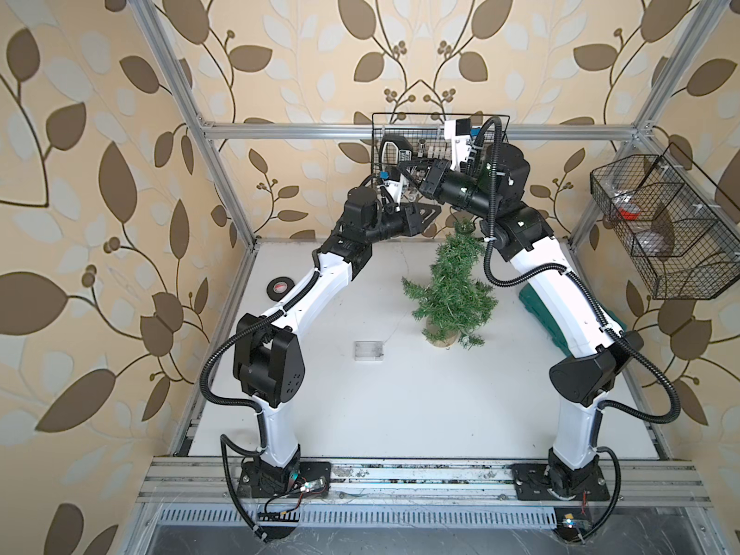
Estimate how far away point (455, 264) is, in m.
0.709
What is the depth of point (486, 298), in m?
0.810
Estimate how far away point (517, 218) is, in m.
0.536
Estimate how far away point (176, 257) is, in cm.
86.9
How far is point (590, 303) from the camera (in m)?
0.489
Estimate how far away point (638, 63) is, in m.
0.822
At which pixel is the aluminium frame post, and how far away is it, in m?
(238, 229), 1.202 m
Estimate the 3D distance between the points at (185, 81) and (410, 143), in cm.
58.7
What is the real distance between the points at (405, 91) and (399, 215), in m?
0.384
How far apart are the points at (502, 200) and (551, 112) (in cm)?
56.6
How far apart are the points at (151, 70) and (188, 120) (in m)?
0.132
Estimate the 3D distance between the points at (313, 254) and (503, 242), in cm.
33.0
